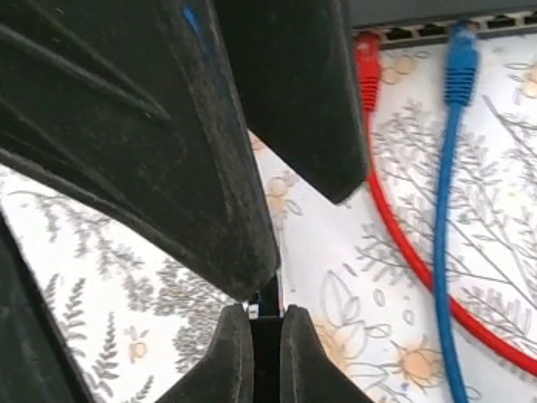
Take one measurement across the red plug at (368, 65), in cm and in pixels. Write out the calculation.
Real size ≈ 3.4 cm
Endpoints: (365, 34), (374, 109)
Apparent size = √((374 − 365)² + (109 − 34)²) = 76 px
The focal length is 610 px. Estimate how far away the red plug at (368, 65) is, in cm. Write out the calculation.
Distance = focal length × real size / apparent size = 610 × 3.4 / 76 = 27.3 cm
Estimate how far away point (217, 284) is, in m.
0.115
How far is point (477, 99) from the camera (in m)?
0.267
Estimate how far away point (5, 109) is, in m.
0.110
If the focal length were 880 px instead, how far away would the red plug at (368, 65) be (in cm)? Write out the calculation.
Distance = focal length × real size / apparent size = 880 × 3.4 / 76 = 39.4 cm
